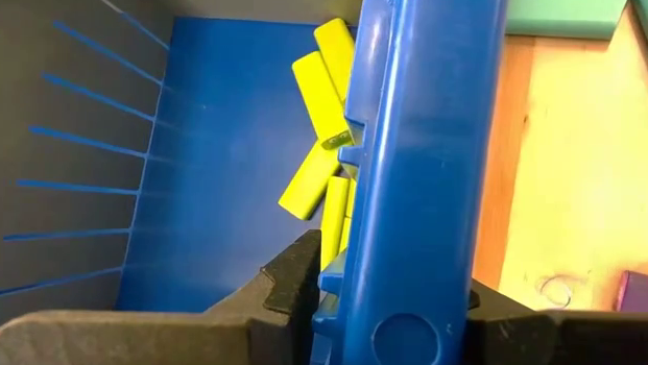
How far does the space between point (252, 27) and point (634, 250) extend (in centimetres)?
32.3

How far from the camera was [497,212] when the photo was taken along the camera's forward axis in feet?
0.657

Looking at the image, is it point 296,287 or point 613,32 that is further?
point 613,32

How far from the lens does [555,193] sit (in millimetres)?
188

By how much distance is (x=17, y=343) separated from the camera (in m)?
0.035

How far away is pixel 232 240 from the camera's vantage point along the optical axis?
0.973ft

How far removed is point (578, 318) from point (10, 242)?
29.7 centimetres

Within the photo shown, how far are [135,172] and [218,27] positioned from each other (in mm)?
159

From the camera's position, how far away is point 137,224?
0.321 metres

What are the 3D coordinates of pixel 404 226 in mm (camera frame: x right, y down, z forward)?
(13, 7, 55)

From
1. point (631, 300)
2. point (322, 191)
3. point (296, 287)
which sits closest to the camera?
point (296, 287)

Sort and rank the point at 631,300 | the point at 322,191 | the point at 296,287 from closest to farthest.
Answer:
1. the point at 296,287
2. the point at 631,300
3. the point at 322,191

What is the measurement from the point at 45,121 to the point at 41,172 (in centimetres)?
3.5

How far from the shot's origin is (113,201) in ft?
0.967

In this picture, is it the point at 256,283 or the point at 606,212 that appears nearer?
the point at 256,283

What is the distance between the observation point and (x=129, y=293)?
31.4cm

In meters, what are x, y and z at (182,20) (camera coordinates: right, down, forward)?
(-0.140, -0.161, 0.333)

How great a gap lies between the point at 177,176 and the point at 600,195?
1.038 feet

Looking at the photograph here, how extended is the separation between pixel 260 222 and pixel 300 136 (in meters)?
0.082

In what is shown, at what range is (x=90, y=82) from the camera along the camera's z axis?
0.837 ft

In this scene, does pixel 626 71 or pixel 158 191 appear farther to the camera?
pixel 158 191

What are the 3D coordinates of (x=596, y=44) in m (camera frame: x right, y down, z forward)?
(0.153, -0.078, 0.189)

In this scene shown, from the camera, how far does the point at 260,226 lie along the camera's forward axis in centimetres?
29.2
